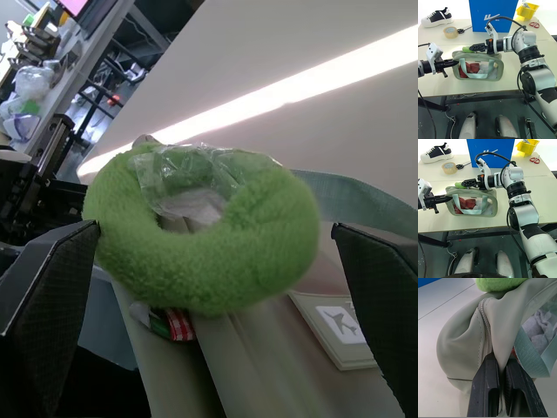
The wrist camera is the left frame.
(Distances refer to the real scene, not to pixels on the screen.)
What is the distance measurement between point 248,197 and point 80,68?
1.192m

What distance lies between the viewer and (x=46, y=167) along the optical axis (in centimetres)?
21.4

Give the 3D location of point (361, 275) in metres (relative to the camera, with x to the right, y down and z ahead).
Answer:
(0.039, 0.017, 0.090)

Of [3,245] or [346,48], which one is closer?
[3,245]

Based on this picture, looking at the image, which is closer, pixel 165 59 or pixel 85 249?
pixel 85 249

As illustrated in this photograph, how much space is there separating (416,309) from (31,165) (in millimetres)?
206

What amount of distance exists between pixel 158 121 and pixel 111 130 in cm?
17.0

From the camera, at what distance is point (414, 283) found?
2.73 inches

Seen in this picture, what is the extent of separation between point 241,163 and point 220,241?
0.087 ft

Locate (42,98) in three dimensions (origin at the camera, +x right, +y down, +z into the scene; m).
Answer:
(-0.586, -0.391, 1.160)

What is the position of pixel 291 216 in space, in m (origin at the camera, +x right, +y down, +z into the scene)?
(0.023, 0.002, 0.101)

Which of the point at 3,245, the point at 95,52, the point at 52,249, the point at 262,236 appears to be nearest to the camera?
the point at 52,249

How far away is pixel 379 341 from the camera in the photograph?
83 mm

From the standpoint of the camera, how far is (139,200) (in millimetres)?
119

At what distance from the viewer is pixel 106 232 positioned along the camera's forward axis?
0.357ft

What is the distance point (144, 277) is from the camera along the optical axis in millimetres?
103

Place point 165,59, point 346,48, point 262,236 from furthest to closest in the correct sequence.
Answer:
point 165,59
point 346,48
point 262,236

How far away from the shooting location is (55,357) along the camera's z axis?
0.221 ft

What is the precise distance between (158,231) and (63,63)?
127.9 cm

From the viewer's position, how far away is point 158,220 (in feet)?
0.406

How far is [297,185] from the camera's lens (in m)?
0.105

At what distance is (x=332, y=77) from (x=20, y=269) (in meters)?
0.311

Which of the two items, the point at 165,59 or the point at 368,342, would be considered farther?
the point at 165,59
